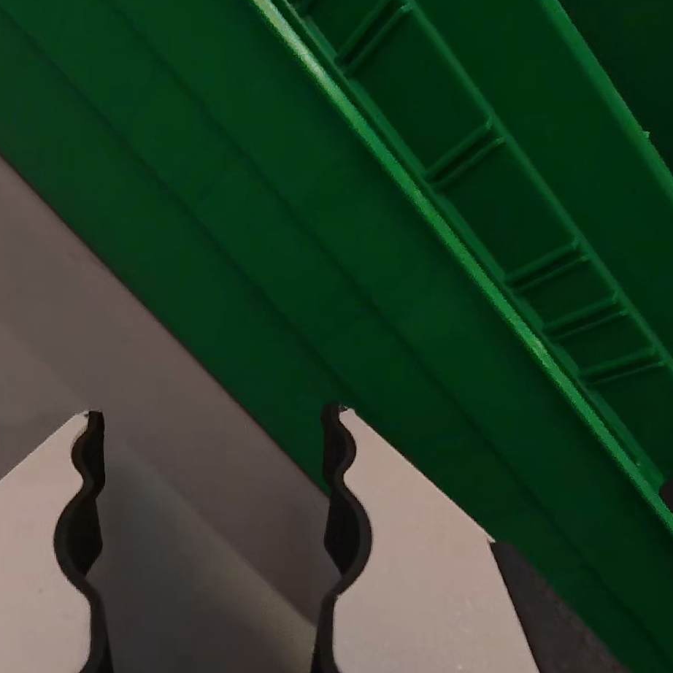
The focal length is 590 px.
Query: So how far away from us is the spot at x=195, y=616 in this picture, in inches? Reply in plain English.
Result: Looking through the camera, the spot at x=195, y=616 is about 6.4 inches away.
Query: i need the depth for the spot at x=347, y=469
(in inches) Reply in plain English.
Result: The distance between the lens and the spot at x=347, y=469 is 4.2 inches.
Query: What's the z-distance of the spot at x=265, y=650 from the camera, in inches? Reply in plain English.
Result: The z-distance from the camera to the spot at x=265, y=650 is 6.8 inches.
